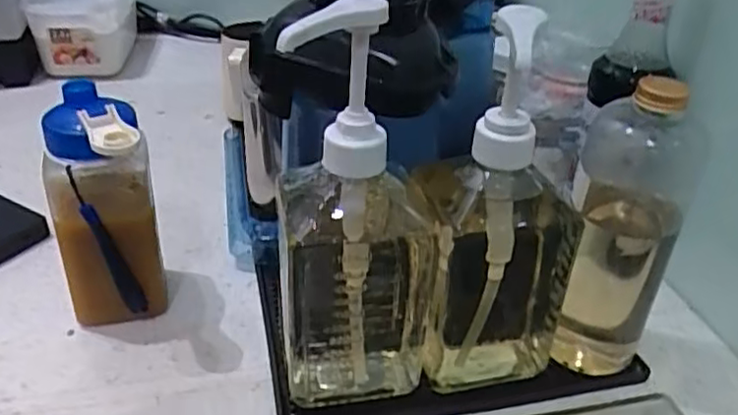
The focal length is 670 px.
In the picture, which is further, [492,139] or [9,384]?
[9,384]

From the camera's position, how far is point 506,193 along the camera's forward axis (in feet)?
1.505

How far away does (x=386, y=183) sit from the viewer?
0.458 m

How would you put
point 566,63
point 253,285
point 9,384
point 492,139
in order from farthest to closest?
point 566,63 → point 253,285 → point 9,384 → point 492,139

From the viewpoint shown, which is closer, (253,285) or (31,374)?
(31,374)

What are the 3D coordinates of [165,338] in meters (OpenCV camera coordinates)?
(-0.167, 0.108, 0.548)

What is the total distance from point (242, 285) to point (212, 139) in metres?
0.306

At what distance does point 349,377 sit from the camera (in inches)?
18.84

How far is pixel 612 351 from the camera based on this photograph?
543 millimetres

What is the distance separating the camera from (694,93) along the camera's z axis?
0.639 meters

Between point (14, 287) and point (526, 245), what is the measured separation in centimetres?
44.4

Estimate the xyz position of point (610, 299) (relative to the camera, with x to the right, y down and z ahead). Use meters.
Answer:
(0.197, 0.075, 0.545)

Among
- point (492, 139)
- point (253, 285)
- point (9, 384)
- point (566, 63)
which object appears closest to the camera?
point (492, 139)

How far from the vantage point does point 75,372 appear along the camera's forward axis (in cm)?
51.7

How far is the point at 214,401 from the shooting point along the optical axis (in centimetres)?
50.1

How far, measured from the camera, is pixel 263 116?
740mm

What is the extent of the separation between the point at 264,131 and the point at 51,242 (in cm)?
25.5

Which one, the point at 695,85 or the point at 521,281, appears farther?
the point at 695,85

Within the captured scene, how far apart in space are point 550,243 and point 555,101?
0.251 m

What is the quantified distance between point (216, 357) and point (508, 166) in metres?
0.275

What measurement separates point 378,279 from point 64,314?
277mm

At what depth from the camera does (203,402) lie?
500 millimetres

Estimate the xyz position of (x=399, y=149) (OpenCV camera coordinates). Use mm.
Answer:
(26, -48, 552)
